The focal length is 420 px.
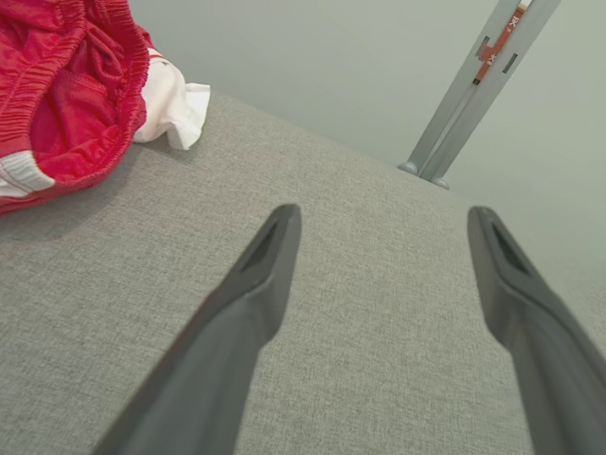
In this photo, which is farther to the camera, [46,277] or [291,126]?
[291,126]

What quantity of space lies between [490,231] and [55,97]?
26.8 centimetres

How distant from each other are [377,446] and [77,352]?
151mm

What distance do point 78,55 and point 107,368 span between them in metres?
0.189

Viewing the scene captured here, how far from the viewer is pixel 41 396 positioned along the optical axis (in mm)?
194

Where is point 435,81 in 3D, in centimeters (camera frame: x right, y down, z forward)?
(22.6, -25.0, 67.0)

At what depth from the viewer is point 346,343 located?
0.252 m

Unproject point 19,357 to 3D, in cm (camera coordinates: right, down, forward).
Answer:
(-12.2, 5.6, 20.2)

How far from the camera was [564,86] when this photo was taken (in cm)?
61.8

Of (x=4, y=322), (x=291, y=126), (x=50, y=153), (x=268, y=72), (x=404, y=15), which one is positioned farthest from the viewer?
(x=268, y=72)

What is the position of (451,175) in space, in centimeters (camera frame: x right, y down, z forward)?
(28.7, -9.9, 76.3)

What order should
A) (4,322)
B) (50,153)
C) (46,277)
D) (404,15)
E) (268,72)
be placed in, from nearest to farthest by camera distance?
(4,322)
(46,277)
(50,153)
(404,15)
(268,72)

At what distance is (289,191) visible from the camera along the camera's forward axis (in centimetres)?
34.1

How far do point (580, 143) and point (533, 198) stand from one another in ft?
0.445

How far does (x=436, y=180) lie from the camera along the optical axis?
30.49 inches

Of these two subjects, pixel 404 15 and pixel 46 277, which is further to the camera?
pixel 404 15

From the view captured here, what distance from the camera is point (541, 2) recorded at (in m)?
0.556

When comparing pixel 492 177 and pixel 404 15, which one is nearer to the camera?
pixel 404 15

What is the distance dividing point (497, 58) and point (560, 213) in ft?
1.160

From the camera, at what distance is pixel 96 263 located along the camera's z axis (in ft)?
0.803

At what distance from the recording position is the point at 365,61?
0.673 metres

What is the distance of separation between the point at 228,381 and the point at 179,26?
751mm

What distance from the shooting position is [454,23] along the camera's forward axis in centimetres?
60.8
